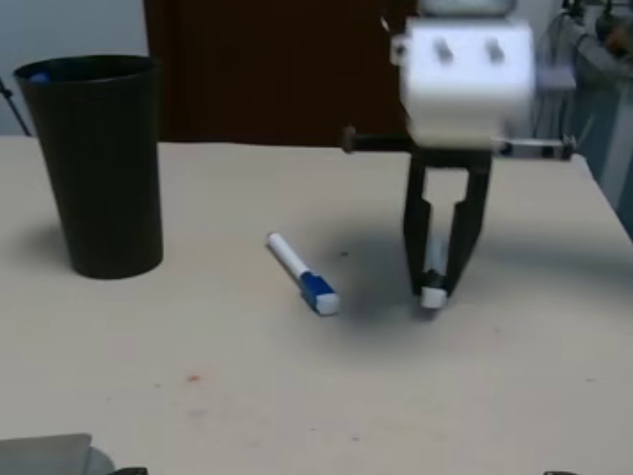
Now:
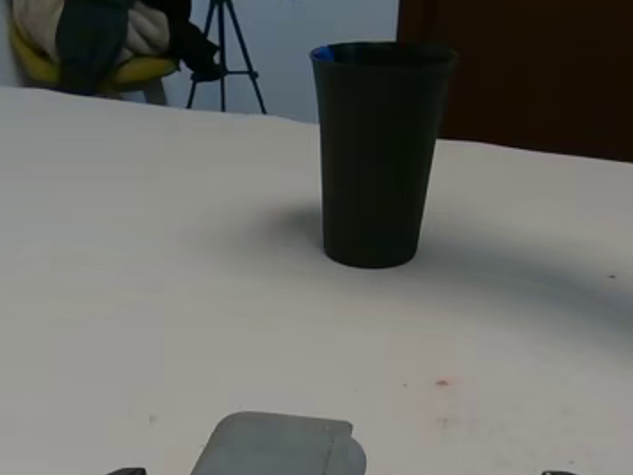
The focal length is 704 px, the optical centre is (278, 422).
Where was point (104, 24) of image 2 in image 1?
out of view
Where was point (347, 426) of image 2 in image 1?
[85, 437]
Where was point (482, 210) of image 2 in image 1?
[226, 207]
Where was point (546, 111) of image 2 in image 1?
[300, 104]
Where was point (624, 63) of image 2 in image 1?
[360, 55]
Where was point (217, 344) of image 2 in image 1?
out of view
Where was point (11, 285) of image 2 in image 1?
out of view
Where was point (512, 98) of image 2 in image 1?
[268, 95]
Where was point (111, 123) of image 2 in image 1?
out of view
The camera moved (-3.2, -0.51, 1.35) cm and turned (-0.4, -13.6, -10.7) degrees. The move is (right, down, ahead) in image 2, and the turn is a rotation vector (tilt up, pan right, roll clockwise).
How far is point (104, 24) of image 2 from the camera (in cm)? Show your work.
Match in image 1: out of view, so can't triangulate
Estimated depth ≈ 144.2 cm
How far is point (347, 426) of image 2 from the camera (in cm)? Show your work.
Match in image 1: (85, 437)
Lens distortion: small
Corrected for the turn = (85, 437) rotated by (0.4, 13.6, 10.7) degrees = (257, 412)
Shift in x = 257 - 347 = -90 px
Pixels from centre = 257 - 278 = -21 px
Depth = (focal length × move right - pixels from centre × move ahead) / shift = (704 × (-3.2) - (-21) × 1.35) / (-90) = (-2252.8 - (-28.35)) / (-90) = -2224.45 / (-90) = 24.7 cm
